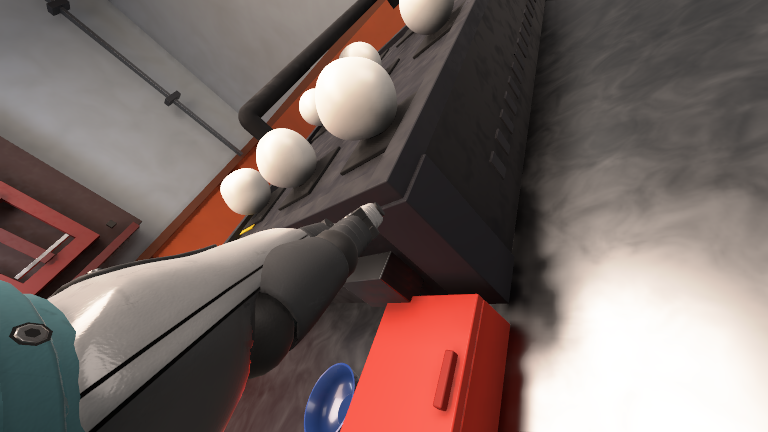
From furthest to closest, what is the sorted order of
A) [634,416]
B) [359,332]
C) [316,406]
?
[359,332] → [316,406] → [634,416]

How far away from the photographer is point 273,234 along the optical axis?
11.2 cm

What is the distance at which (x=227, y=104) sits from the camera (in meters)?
3.83

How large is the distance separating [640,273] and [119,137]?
4088mm

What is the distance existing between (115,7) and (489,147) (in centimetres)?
469.1

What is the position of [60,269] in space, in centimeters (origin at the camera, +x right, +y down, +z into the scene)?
(-250.7, 41.5, 231.6)

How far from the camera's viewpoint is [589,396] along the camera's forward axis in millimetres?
258

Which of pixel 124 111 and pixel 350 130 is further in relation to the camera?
pixel 124 111

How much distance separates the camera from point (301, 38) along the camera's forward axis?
276.5 centimetres

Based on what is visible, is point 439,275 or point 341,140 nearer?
point 439,275

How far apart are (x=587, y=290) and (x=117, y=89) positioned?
169.47 inches

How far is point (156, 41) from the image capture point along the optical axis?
11.247 ft

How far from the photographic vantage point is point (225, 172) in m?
3.58

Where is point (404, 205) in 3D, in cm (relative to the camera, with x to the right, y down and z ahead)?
(2.0, -1.0, 28.6)

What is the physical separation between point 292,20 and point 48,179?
2433 millimetres

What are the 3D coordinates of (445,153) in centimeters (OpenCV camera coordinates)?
(7.3, -7.4, 35.4)

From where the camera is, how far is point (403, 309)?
38.1cm

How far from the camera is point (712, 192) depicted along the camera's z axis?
0.29 metres

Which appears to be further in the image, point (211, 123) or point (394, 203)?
point (211, 123)

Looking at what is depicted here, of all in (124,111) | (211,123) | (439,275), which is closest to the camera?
(439,275)

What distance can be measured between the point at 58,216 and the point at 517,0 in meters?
3.38

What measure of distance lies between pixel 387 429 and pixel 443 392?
75mm

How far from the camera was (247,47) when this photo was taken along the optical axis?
305.2cm
